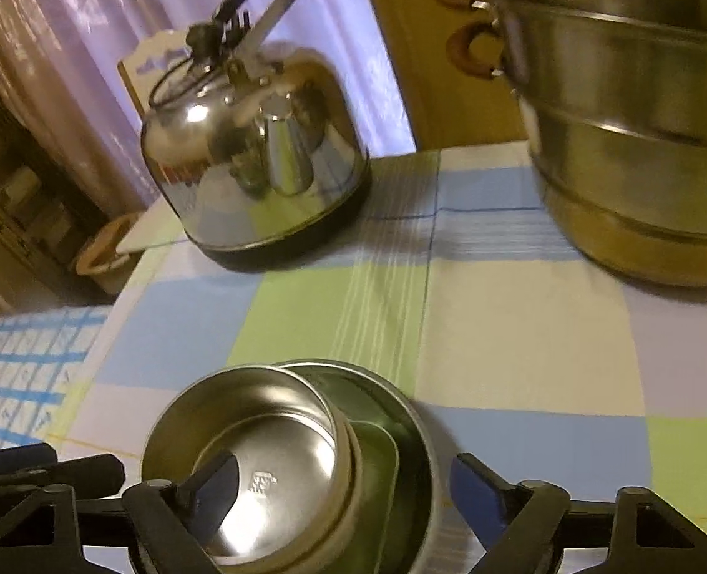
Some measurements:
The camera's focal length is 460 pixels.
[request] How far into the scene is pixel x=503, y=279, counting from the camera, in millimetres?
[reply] ~378mm
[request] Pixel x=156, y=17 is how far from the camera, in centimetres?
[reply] ~125.1cm
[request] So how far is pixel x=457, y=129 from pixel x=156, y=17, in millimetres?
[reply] ~1261mm
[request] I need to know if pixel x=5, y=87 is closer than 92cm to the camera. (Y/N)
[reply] N
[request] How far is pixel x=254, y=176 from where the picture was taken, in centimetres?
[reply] ~41.2cm
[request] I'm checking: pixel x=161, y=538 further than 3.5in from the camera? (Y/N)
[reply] N
